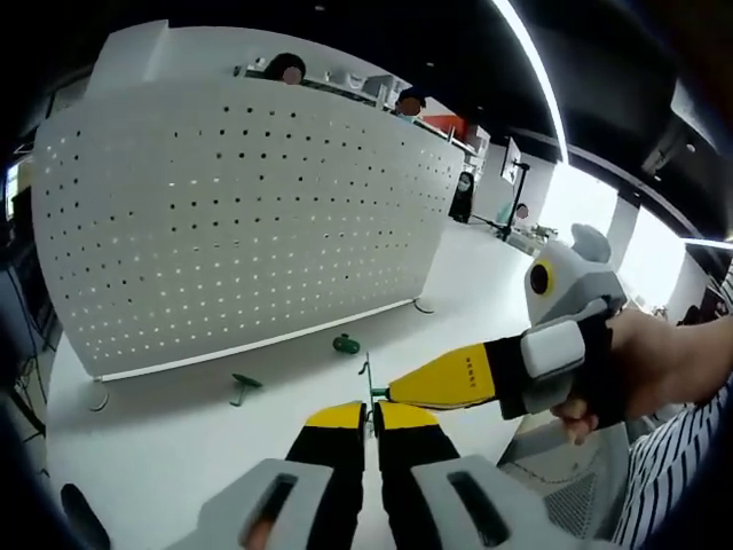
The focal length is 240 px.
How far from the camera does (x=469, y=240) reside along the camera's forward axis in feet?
4.50

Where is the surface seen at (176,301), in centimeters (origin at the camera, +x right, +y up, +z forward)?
(-23.9, -1.9, 23.3)

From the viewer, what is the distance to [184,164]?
0.17 metres

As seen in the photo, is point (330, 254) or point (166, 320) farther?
point (330, 254)

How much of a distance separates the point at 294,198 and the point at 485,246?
52.77 inches

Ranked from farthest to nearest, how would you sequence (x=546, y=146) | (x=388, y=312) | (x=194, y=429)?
(x=546, y=146), (x=388, y=312), (x=194, y=429)

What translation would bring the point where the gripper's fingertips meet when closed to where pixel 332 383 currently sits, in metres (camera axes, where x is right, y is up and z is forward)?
(-0.049, -0.091, 0.208)

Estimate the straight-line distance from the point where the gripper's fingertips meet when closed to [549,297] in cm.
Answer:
14.1

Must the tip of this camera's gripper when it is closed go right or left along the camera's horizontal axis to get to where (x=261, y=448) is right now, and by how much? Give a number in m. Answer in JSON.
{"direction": "left", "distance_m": 0.121}

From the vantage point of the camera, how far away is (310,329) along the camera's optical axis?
0.41 meters

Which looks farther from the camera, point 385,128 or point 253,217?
point 385,128

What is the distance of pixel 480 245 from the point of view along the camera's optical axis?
133.6 cm

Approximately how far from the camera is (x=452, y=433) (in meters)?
0.28

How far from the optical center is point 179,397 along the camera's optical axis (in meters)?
0.23

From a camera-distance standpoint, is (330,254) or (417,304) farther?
(417,304)

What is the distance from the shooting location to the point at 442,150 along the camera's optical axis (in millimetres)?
385

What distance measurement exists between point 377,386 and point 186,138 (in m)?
0.40

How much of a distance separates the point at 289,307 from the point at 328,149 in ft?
0.77

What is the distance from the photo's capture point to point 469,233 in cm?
159.5

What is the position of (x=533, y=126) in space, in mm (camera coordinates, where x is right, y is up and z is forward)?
(3136, 3035, 3022)

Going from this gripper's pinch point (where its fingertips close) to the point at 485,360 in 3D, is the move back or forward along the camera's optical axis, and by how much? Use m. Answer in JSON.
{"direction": "back", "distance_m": 0.029}

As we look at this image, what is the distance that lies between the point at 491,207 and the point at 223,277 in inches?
213.24

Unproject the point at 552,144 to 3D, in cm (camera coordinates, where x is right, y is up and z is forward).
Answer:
(383.0, 293.6, 325.5)

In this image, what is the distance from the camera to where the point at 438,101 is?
10.569ft

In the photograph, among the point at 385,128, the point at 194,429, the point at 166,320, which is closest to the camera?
the point at 194,429

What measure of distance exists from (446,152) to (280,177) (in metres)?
0.32

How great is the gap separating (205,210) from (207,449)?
27.4 cm
